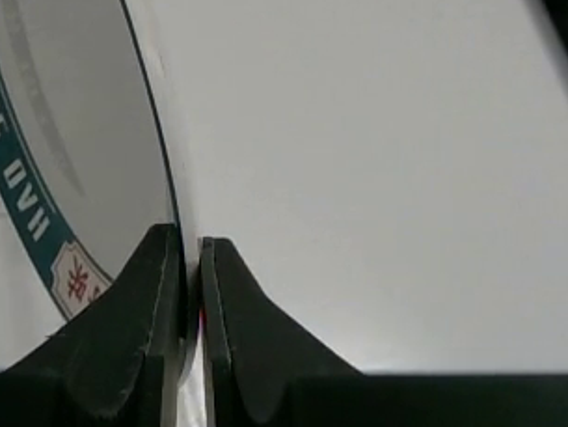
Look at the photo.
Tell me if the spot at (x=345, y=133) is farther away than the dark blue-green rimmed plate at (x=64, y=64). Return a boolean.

true

